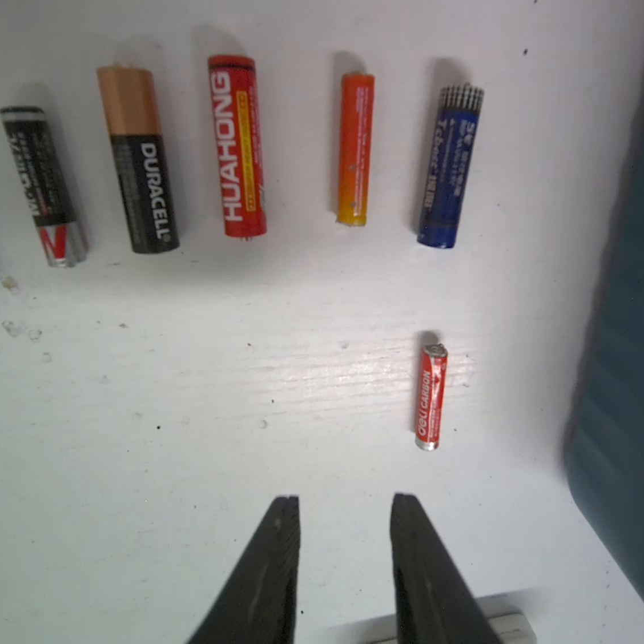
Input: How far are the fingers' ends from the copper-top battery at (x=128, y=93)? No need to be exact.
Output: Distance is 118 mm.
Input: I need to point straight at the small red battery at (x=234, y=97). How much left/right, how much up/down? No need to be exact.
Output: Adjust 32 mm left and 86 mm up.
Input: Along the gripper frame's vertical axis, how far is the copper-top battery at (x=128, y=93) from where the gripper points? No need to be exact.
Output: Shift 87 mm up.
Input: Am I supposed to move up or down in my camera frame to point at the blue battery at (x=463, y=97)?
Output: The answer is up.
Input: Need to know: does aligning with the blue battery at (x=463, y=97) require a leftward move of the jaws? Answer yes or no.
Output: no
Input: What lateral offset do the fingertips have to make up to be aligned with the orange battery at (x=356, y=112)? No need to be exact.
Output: Probably 2 mm right.
